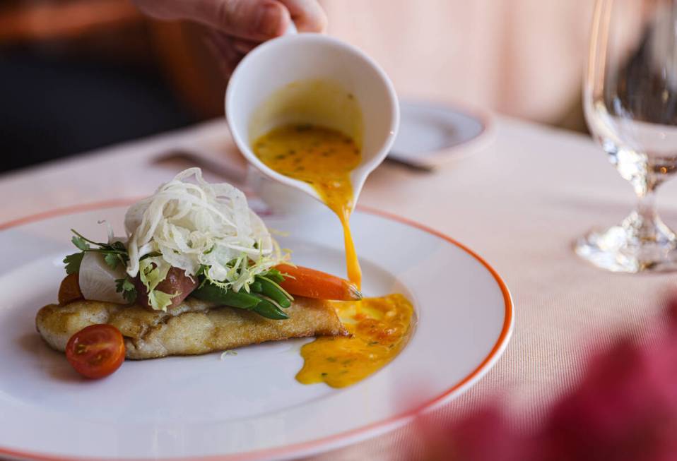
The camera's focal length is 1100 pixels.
Using depth, how far is the white plate located at (438, 133) from the baby carrot located at (316, 284) in centimeters?
about 30 centimeters
Using depth, how far is the white ceramic bowl located at (307, 68) from the frisée lettuce located at (199, 234) in centimeters?
about 13 centimeters
Using depth, how far is the sautéed fish fillet located at (186, 325) from the parsley sprig located at (109, 258) in centimeters?
about 5 centimeters
Using depth, how far is the point at (201, 282) from the point at (542, 286) in centimeters?
about 18 centimeters
Using depth, how far is the point at (17, 391) from the point at (287, 351) in centimeters?
about 12 centimeters
